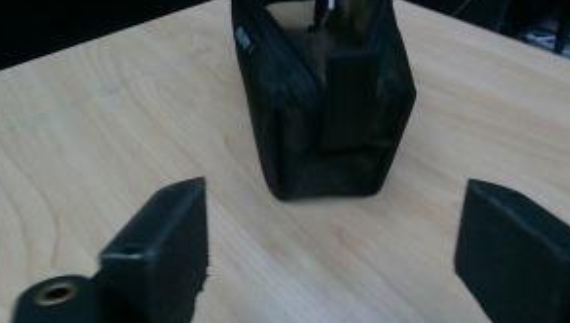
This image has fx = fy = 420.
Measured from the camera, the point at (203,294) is 172 mm away.
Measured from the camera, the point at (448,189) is 217 mm away.
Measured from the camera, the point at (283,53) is 174 mm away.
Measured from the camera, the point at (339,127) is 173 mm away.
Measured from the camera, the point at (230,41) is 346 mm away.
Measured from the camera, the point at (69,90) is 293 mm away.
